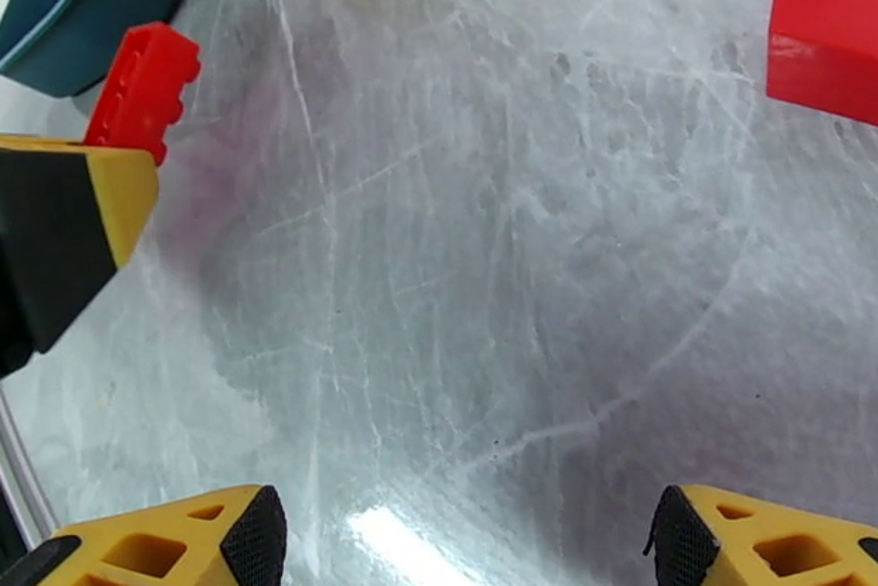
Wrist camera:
1. Would the red lego near column 847, row 54 have to shift to the right or to the left to be centred horizontally in the shot?
Left.
2. Would advancing the gripper 10 centimetres along its pointing direction leave the fingertips short of the point level with the red lego near column 847, row 54? (Y/N)
N.
3. Which vertical direction in the image leads the gripper toward the red lego near column 847, row 54?
Up.
